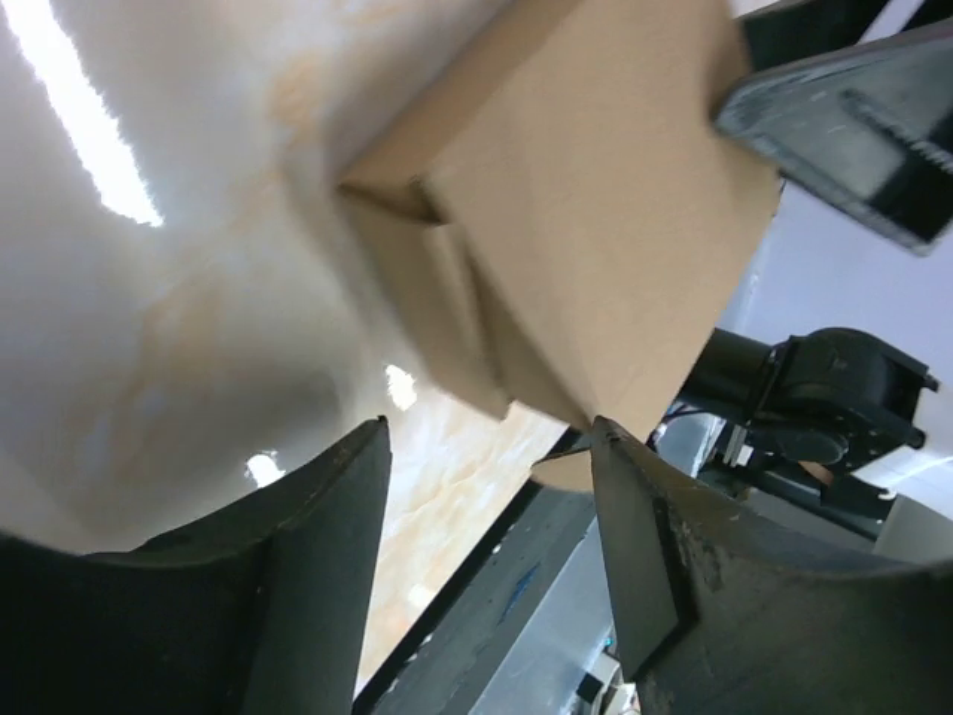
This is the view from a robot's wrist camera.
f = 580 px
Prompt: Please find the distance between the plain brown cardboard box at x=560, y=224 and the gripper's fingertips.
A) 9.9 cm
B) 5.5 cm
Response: B

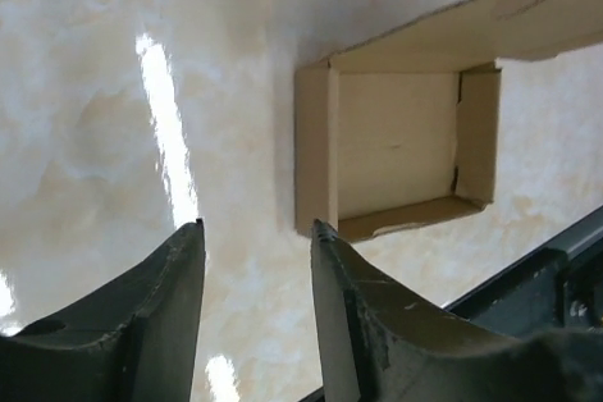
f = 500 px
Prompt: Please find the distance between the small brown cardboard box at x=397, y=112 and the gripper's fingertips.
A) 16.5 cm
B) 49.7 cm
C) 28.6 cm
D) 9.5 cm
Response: A

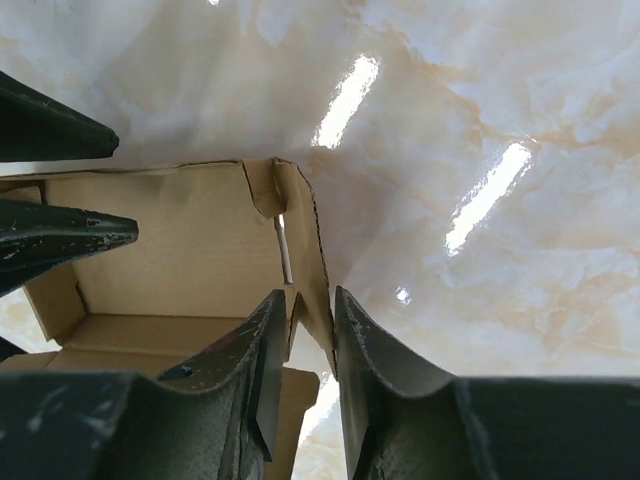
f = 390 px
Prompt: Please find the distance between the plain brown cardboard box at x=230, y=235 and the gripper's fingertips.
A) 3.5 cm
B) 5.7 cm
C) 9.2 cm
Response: B

